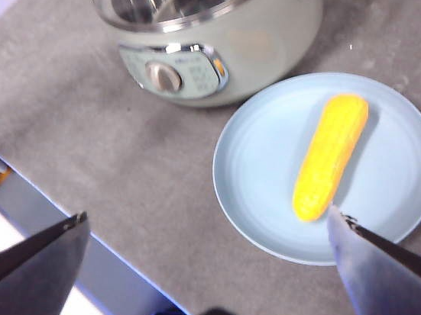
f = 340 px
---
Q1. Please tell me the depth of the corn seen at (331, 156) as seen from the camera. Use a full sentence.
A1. Judging by eye, the corn seen at (331, 156) is 12 in from the camera.

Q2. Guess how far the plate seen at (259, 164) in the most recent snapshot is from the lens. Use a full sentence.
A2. The camera depth at the plate seen at (259, 164) in the most recent snapshot is 14 in.

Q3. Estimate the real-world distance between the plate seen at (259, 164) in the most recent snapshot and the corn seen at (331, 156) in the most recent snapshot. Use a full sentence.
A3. As the crow flies, the plate seen at (259, 164) in the most recent snapshot to the corn seen at (331, 156) in the most recent snapshot is 3 in.

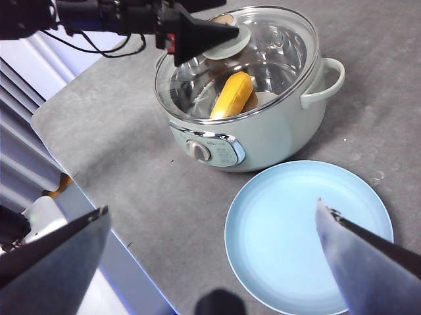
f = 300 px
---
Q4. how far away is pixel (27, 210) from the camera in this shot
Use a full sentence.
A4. In this image, the depth of pixel (27, 210) is roughly 23 in.

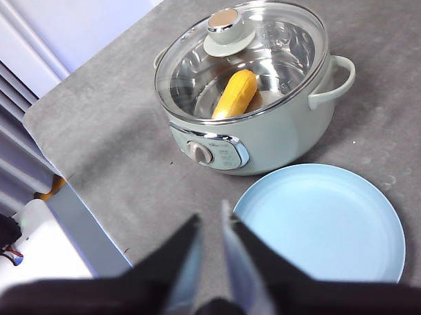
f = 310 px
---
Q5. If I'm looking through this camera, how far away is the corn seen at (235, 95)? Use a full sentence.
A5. The camera depth at the corn seen at (235, 95) is 18 in.

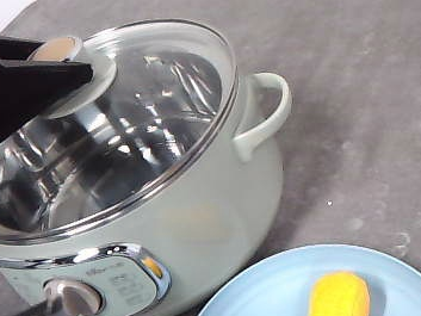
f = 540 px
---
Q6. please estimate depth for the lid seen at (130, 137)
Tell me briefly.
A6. The lid seen at (130, 137) sits 21 in from the camera.

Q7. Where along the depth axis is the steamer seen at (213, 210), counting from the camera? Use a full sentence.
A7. Along the camera's viewing axis, the steamer seen at (213, 210) is 15 in out.

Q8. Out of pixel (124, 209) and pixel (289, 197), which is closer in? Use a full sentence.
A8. Of pixel (124, 209) and pixel (289, 197), the shallower in depth is pixel (124, 209).

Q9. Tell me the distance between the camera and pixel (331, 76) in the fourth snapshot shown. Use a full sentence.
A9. The range from the camera to pixel (331, 76) in the fourth snapshot shown is 23 in.

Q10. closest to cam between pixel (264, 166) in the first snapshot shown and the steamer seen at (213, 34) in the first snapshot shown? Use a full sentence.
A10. Between pixel (264, 166) in the first snapshot shown and the steamer seen at (213, 34) in the first snapshot shown, the lens is nearest to the steamer seen at (213, 34) in the first snapshot shown.

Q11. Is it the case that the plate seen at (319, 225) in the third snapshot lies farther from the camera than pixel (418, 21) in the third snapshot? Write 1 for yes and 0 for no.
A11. 0

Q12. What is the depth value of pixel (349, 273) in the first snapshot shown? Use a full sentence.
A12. From where the picture was taken, pixel (349, 273) in the first snapshot shown is about 4 in away.

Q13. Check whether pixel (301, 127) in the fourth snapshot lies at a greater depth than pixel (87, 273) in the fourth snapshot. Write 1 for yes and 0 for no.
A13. 1

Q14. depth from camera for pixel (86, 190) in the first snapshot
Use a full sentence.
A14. Judging by eye, pixel (86, 190) in the first snapshot is 17 in from the camera.

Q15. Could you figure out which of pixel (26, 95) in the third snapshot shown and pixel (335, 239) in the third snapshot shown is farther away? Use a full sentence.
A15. Comparing pixel (26, 95) in the third snapshot shown with pixel (335, 239) in the third snapshot shown, the object at greater depth is pixel (26, 95) in the third snapshot shown.

